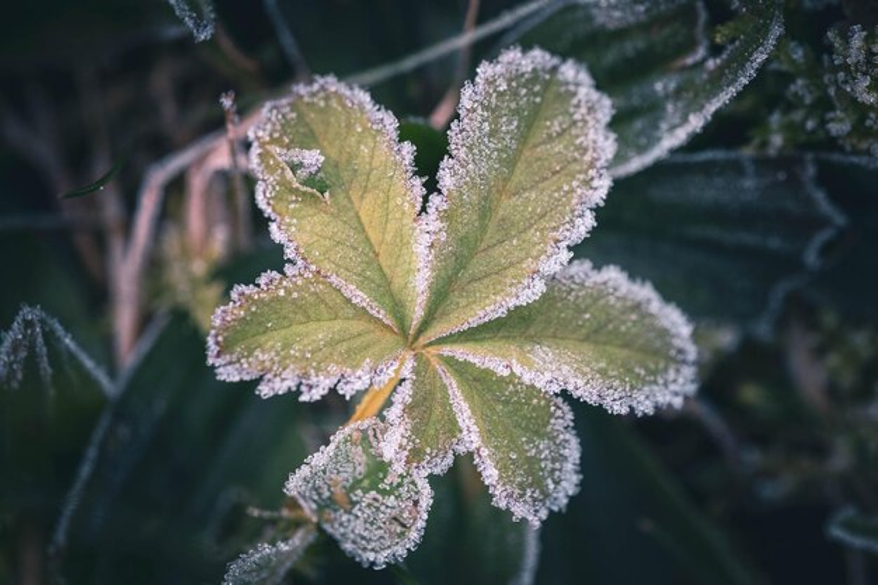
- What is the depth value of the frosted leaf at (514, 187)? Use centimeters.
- The camera is 12.3 cm from the frosted leaf at (514, 187).
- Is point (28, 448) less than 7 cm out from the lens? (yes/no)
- No
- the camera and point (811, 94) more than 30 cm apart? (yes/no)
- No
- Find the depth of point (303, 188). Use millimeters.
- 121 mm from the camera.
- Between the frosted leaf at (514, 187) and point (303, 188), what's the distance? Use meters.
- Approximately 0.020 m.
